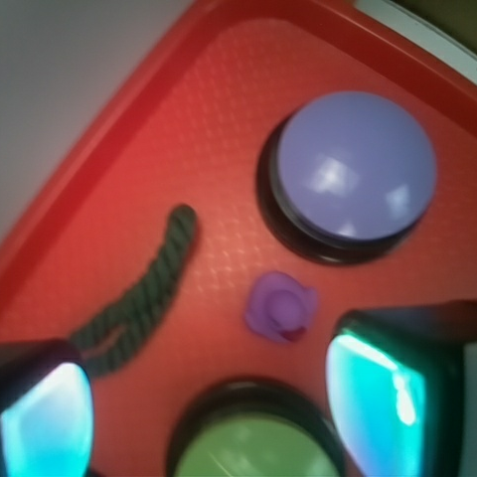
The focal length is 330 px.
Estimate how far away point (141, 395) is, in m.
0.168
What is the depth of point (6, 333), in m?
0.176
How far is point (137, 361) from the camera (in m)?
0.170
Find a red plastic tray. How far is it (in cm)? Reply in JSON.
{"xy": [180, 136], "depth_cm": 18.3}
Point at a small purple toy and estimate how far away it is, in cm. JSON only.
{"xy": [281, 307], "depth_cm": 14.8}
